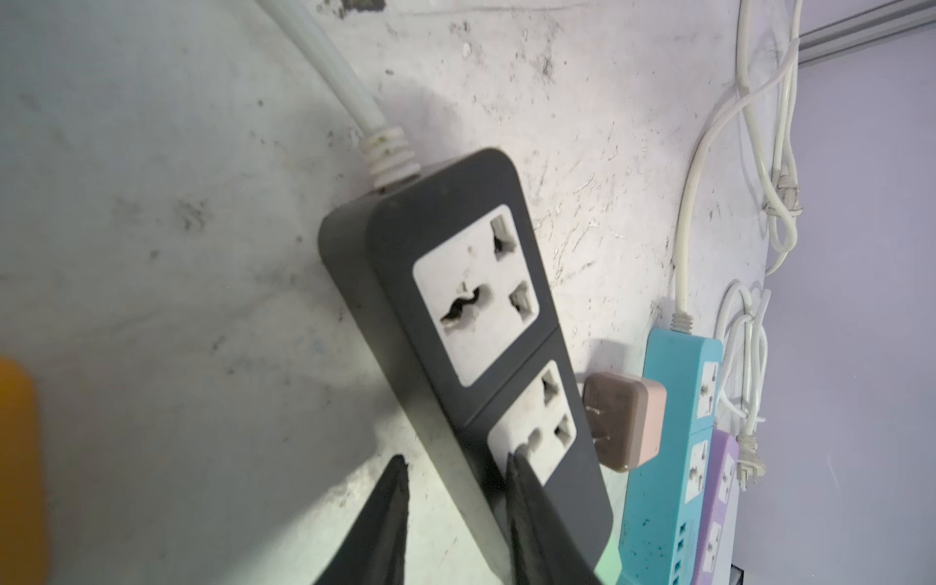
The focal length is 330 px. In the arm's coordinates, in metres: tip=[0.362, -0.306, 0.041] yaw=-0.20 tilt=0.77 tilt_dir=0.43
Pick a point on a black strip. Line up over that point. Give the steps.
Black strip: at (471, 325)
Spot straight below the gripper: (458, 478)
Offset right in the image ≈ -0.002 m
Offset up in the image ≈ 0.042 m
Image right, in the arm's axes = (cos(yaw), sin(yaw)) = (cos(-0.20), sin(-0.20)) = (0.980, -0.199)
Image up, in the arm's axes = (-sin(yaw), cos(yaw)) = (0.199, 0.980)
Move = offset right × image right + offset up × image up = -0.002 × (0.980, -0.199) + 0.042 × (0.199, 0.980) = (0.006, 0.042) m
Target = tip + move = (0.362, -0.306) + (0.006, 0.042) = (0.368, -0.264) m
Length of the move = √(0.006² + 0.042²) = 0.042 m
Already lined up (within 0.02 m)? 0.042 ≥ 0.02, so no
